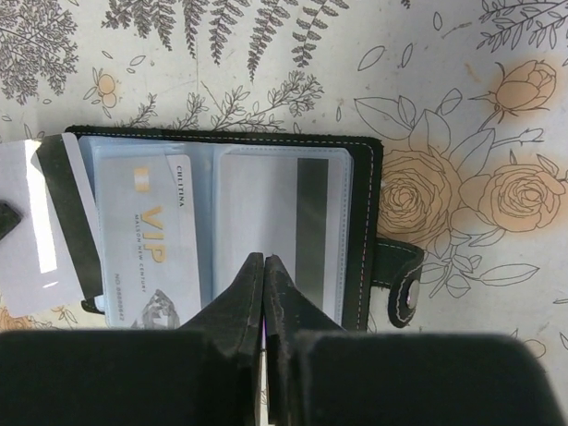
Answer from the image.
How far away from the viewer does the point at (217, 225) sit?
That's 18.2 centimeters.
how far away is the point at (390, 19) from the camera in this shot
Estimated at 15.4 centimeters.
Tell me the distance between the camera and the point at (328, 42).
Around 16.2 centimeters.
